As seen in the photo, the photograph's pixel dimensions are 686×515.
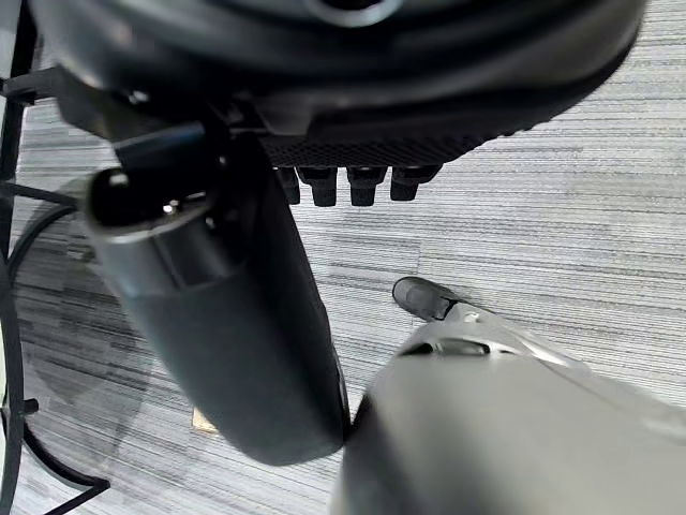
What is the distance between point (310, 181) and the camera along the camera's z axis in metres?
0.14

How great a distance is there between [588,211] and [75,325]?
48.29 inches

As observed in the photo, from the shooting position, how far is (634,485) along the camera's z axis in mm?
65

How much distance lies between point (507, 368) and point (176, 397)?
2.722 feet

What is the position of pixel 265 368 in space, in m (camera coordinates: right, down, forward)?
(-0.014, 0.017, 0.056)

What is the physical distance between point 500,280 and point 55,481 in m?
1.26

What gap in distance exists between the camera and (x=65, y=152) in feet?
3.12

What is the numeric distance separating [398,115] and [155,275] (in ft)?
0.15

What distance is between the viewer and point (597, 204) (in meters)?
0.54

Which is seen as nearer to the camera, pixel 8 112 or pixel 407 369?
pixel 407 369

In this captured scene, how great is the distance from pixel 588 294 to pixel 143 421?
0.99m

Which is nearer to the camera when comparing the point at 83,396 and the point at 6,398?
the point at 6,398

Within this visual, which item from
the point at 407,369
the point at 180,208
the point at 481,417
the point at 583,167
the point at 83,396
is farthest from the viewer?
the point at 83,396

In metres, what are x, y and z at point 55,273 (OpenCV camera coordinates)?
(-0.831, 0.017, 0.930)

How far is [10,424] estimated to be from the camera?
446 mm

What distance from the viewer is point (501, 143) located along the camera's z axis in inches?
23.05

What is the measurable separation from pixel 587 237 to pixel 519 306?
6.08 inches

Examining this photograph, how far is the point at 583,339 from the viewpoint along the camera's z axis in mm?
536

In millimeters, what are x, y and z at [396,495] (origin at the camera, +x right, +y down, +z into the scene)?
(12, 51, 73)

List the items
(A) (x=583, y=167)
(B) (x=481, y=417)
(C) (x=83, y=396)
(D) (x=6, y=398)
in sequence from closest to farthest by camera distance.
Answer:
(B) (x=481, y=417)
(D) (x=6, y=398)
(A) (x=583, y=167)
(C) (x=83, y=396)

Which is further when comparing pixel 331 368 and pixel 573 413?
pixel 573 413

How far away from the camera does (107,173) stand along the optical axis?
0.162ft

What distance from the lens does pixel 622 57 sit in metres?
0.06
